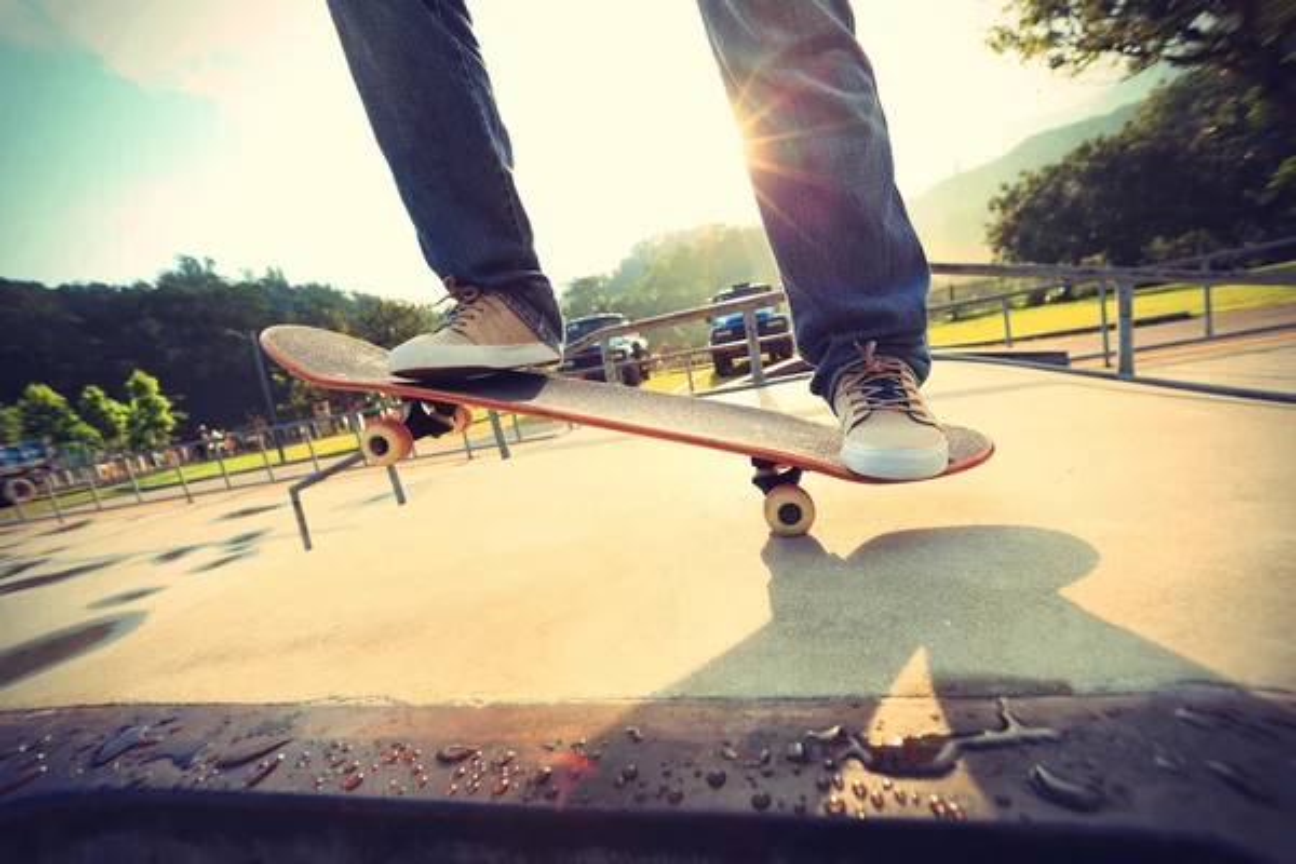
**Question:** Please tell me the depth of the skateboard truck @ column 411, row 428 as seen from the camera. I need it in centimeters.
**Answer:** Around 74.2 centimeters.

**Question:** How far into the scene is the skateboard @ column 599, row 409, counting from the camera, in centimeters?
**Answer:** Around 68.7 centimeters.

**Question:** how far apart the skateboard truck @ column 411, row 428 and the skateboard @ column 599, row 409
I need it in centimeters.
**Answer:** Around 22.5 centimeters.

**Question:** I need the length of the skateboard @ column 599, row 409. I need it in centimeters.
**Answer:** Around 78.1 centimeters.

